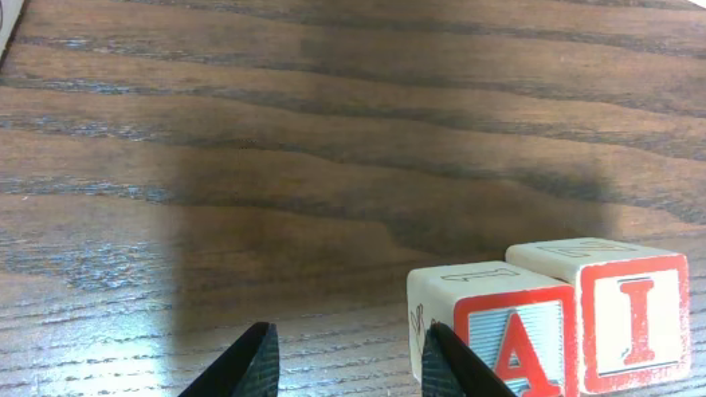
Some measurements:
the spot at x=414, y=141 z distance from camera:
119 mm
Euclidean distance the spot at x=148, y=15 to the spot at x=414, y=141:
74 mm
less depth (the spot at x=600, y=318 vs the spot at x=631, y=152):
the spot at x=600, y=318
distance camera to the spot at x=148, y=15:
103 mm
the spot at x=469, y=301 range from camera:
89 mm
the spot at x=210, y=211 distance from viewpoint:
108 mm
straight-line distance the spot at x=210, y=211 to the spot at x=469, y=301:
65 mm
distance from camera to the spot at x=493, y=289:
93 mm
